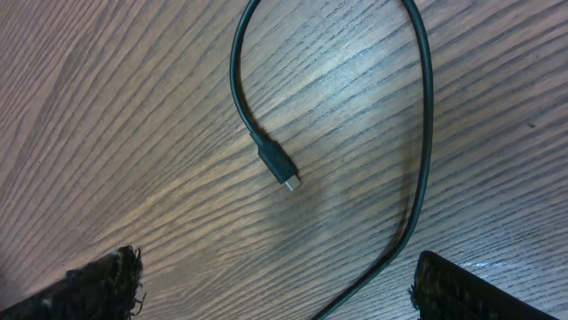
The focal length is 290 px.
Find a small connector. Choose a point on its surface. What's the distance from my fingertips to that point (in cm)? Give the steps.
Where the fingertips would meet: pixel (281, 264), depth ≈ 9.5 cm
Small connector: pixel (272, 155), depth ≈ 16.8 cm
Forward = object depth - fingertip depth = 16.8 - 9.5 = 7.3 cm
Right of the fingertips ≈ -0.5 cm
Down from the fingertips ≈ -3.7 cm
Straight-line distance = √(forward² + right² + down²) = √(7.3² + (-0.5)² + (-3.7)²) = 8.2 cm
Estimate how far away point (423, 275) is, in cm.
9.1
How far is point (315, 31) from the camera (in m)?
0.149
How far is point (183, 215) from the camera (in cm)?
20.6
